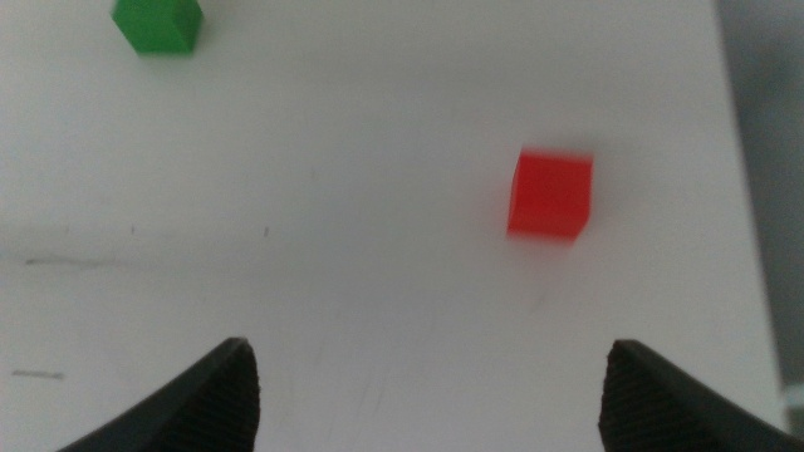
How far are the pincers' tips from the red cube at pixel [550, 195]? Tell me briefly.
28.2 cm in a straight line.
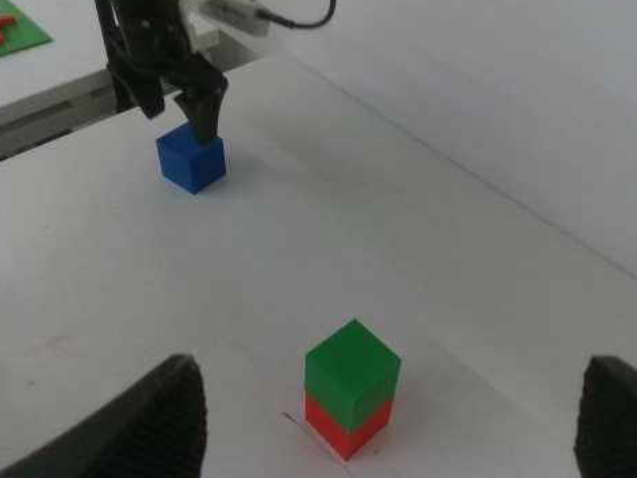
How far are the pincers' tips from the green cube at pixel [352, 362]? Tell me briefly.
31.3 cm in a straight line.
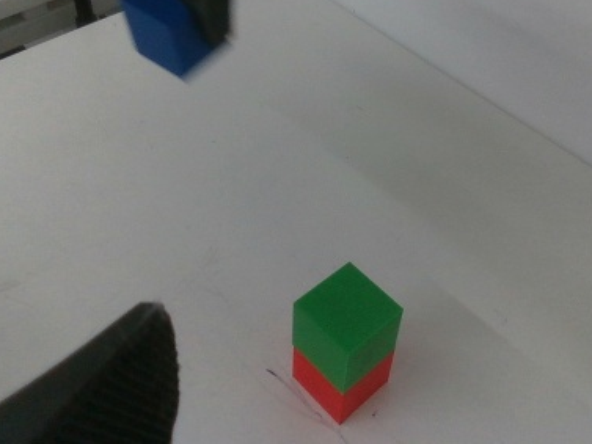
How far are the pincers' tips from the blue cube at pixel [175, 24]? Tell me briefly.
35.5 cm in a straight line.
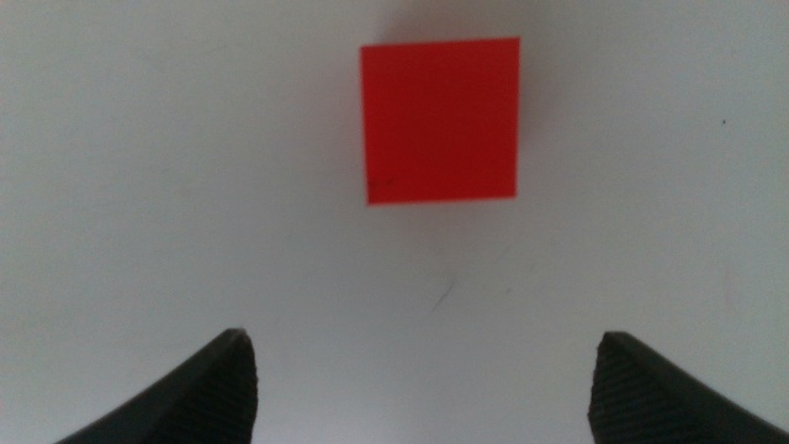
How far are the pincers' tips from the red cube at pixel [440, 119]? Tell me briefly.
8.4 cm in a straight line.
